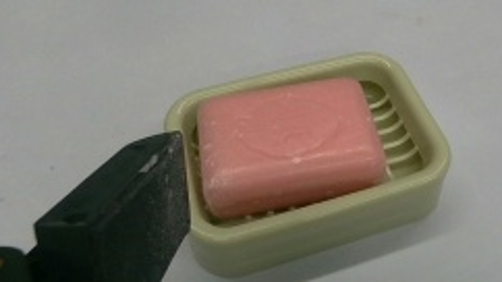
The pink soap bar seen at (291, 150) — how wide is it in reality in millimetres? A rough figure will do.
73 mm

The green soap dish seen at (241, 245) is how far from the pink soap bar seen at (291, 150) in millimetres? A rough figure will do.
43 mm

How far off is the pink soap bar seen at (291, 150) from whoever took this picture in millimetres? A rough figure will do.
188 mm

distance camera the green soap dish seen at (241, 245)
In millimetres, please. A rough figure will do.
181 mm

